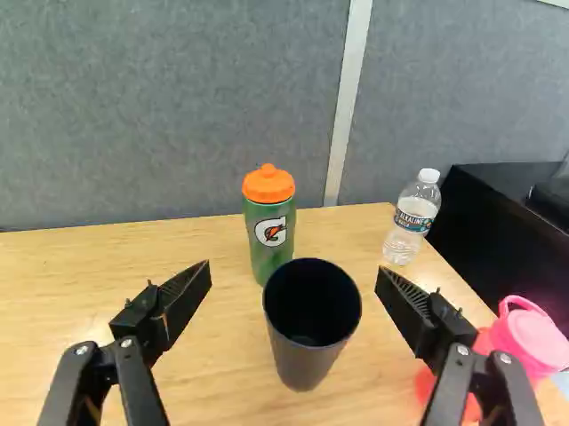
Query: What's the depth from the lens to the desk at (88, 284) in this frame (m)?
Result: about 0.384 metres
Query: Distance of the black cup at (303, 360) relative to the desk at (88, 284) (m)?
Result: about 0.434 metres
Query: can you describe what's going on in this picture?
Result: two black gripper fingers are reaching over a light wooden table, with a dark open cup between them. a few other drink containers are on the table too. a grey panel wall stands behind it all.
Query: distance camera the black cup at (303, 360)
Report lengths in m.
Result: about 0.179 metres
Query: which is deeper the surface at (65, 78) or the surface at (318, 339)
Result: the surface at (65, 78)
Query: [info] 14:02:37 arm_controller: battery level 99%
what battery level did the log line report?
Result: the log line reported a battery level of 99%.
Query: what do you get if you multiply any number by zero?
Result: you always get zero.
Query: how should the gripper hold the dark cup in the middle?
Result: gently, by its sides
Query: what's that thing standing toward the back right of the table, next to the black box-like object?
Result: it's a clear plastic water bottle with a white cap.
